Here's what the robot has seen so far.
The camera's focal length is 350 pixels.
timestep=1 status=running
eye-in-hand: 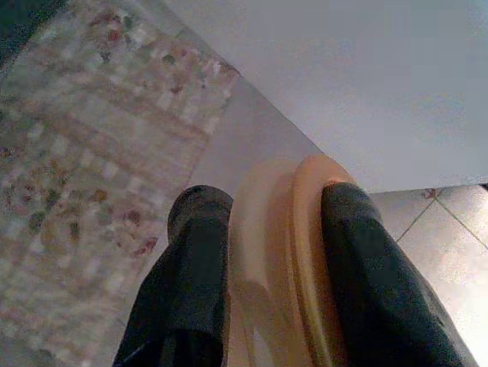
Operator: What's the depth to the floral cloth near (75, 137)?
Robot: The floral cloth near (75, 137) appears at a camera distance of 64.8cm.
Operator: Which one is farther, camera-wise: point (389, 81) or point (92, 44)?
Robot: Measured from the camera, the farther of point (389, 81) and point (92, 44) is point (92, 44).
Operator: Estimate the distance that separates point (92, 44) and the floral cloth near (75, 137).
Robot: The distance of point (92, 44) from the floral cloth near (75, 137) is about 17.9cm.
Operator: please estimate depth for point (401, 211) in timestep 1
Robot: Along the camera's viewing axis, point (401, 211) in timestep 1 is 67.3cm out.
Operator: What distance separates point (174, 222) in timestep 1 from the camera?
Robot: The z-distance from the camera to point (174, 222) in timestep 1 is 9.3cm.
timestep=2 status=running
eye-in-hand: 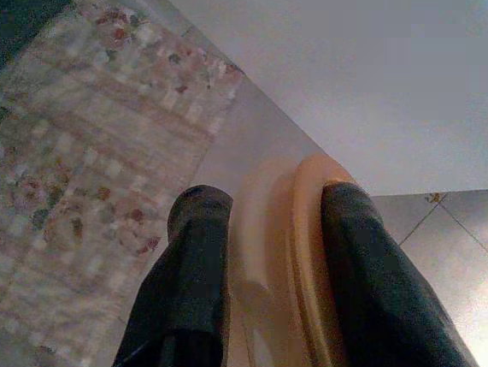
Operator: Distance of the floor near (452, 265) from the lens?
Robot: Looking through the camera, the floor near (452, 265) is about 65.9cm away.
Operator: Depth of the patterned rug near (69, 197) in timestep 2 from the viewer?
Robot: The range from the camera to the patterned rug near (69, 197) in timestep 2 is 64.5cm.
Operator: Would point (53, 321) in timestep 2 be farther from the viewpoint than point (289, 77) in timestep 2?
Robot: Yes
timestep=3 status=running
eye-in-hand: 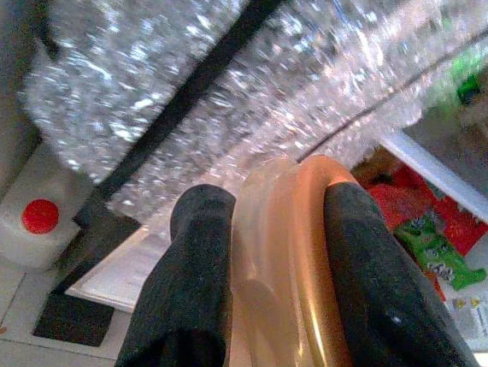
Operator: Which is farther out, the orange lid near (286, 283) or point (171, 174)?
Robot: Of the orange lid near (286, 283) and point (171, 174), the camera is farther from point (171, 174).
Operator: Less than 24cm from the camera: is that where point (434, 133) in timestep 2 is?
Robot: No
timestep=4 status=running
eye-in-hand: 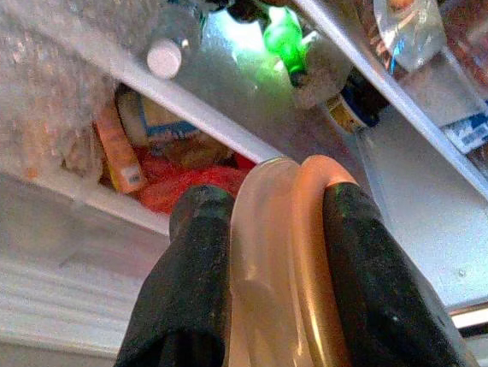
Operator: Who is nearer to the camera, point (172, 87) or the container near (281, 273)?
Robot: Comparing point (172, 87) and the container near (281, 273), the smaller distance from the camera belongs to the container near (281, 273).
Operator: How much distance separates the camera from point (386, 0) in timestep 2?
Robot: The distance from the camera to point (386, 0) in timestep 2 is 27.0cm.
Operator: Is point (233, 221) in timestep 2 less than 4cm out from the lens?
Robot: No
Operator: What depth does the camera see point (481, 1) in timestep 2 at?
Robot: Relative to the camera, point (481, 1) in timestep 2 sits at a depth of 21.5cm.
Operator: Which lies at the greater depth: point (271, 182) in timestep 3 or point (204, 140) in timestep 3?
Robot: From the camera's viewpoint, the farther of point (271, 182) in timestep 3 and point (204, 140) in timestep 3 is point (204, 140) in timestep 3.
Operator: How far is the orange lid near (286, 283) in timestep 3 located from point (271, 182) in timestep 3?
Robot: The vector from the orange lid near (286, 283) in timestep 3 to point (271, 182) in timestep 3 has a length of 3.2cm.
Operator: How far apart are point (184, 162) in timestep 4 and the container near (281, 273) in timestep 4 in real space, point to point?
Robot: The real-world distance between point (184, 162) in timestep 4 and the container near (281, 273) in timestep 4 is approximately 46.5cm.
